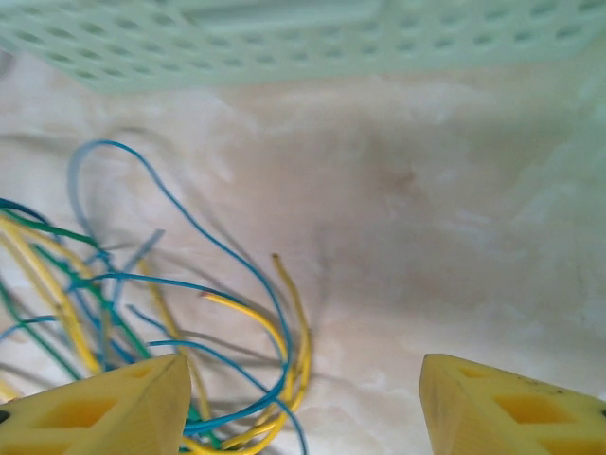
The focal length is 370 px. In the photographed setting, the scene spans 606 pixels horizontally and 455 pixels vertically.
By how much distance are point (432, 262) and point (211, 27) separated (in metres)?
0.130

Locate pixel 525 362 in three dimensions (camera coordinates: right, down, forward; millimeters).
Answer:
(88, 52, 146)

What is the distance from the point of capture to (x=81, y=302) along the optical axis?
0.184 m

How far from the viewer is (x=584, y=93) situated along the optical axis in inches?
6.18

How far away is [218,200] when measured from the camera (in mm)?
180

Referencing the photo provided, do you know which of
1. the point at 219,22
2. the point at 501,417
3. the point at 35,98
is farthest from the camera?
the point at 35,98

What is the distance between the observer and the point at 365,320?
160 millimetres

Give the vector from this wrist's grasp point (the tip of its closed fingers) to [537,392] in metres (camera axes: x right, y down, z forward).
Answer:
(0.044, -0.005, -0.023)

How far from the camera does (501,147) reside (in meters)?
0.160

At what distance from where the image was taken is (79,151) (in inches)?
7.84

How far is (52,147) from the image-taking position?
203 millimetres

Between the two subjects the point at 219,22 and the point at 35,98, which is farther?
the point at 35,98

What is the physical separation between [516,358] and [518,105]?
0.107 metres

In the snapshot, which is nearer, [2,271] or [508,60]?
[508,60]

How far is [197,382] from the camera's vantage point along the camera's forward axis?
0.548ft

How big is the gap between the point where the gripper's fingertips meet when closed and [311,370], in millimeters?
72

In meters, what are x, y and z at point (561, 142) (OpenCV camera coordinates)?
(0.109, -0.038, 0.156)

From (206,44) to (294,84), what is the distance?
0.152 ft

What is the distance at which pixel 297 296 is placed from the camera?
166mm

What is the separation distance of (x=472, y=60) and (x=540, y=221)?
0.075 metres

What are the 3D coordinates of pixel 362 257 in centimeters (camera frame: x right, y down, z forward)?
(2.6, 1.1, 16.4)

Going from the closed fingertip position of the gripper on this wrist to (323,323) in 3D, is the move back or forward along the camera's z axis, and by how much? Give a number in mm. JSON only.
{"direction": "forward", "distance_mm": 69}

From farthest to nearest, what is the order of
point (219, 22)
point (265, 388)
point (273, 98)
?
point (273, 98) → point (265, 388) → point (219, 22)

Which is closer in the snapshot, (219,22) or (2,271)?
(219,22)

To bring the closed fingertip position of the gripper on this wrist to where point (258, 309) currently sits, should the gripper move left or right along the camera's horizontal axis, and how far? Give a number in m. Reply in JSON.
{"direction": "left", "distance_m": 0.021}

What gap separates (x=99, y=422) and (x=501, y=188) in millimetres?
161

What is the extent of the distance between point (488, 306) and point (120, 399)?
0.138m
